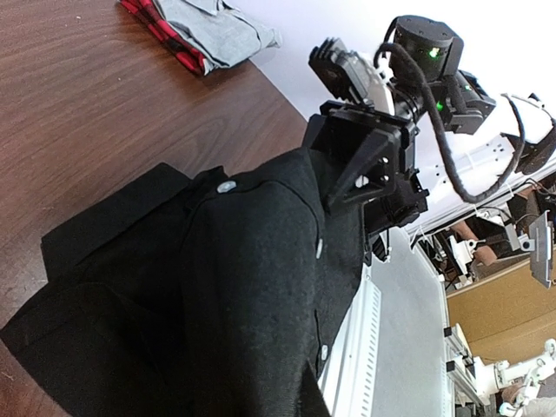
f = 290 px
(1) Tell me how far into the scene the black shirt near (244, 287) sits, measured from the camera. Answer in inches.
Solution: 4.5
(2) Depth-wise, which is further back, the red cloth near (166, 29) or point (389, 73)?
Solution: red cloth near (166, 29)
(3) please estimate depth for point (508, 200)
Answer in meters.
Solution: 0.646
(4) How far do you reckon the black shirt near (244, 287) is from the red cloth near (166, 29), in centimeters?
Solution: 42.8
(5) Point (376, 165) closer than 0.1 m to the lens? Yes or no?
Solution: No.
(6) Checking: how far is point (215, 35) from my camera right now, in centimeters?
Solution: 40.3
